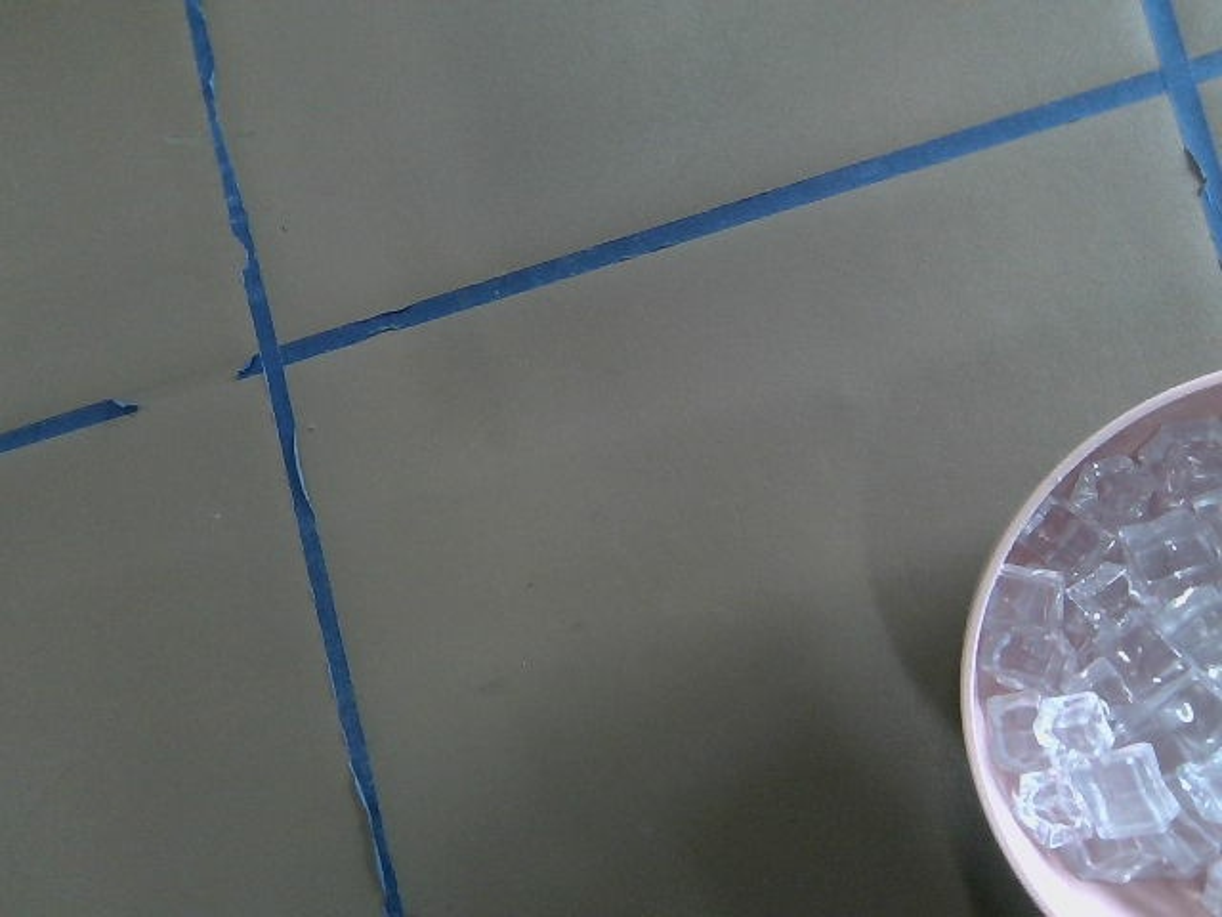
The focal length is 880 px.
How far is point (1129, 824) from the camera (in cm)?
28.6
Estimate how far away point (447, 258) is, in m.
0.402
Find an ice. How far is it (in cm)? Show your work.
Pixel: (1131, 803)
Endpoints: (1107, 754), (1144, 833)
Size in pixels = √((1144 - 1107)² + (833 - 754)²) = 87 px
Physical size ≈ 2.7 cm
Distance = focal length × physical size / size in pixels = 880 × 2.7 / 87 = 27.3 cm
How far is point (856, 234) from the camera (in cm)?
36.8
